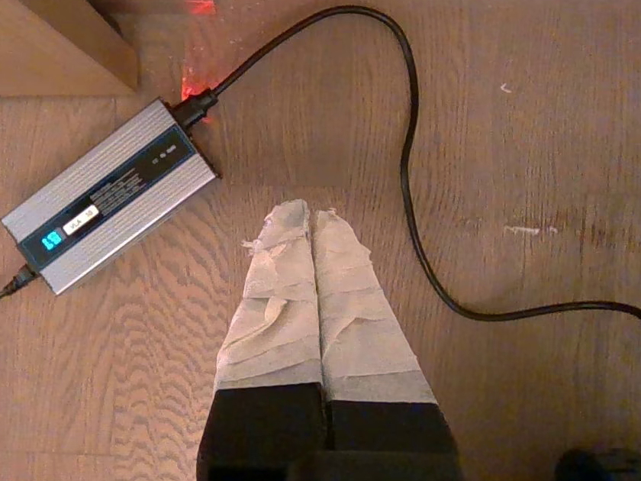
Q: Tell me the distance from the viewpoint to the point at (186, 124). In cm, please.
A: ~50.3cm
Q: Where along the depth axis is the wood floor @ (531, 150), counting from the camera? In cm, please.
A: ~58.0cm
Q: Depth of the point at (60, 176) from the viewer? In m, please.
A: ~0.484m
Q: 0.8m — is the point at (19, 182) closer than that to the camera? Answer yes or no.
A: Yes
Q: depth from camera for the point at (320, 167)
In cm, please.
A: ~55.7cm
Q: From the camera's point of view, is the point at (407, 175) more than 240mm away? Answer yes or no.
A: Yes
